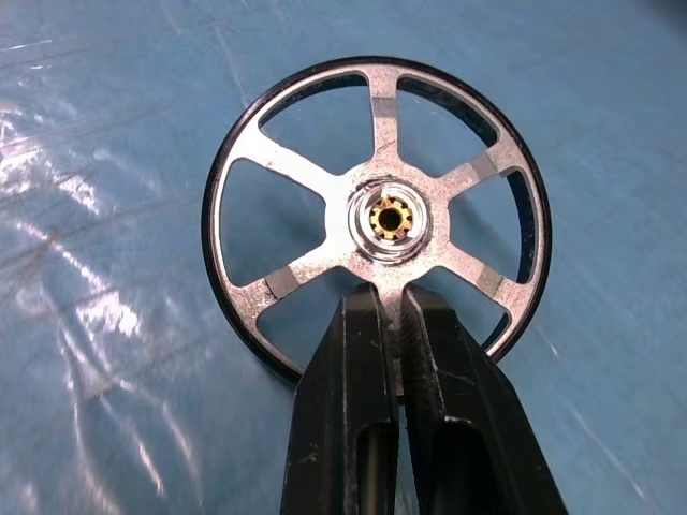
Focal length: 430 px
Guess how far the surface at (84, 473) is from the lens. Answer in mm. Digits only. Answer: 97
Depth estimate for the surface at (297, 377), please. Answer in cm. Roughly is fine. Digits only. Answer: 10
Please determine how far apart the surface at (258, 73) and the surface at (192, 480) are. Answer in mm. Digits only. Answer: 141
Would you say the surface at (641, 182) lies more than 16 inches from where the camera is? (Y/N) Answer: N
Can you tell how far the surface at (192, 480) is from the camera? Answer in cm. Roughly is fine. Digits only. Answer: 10
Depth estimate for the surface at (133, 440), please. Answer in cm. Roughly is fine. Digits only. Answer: 10
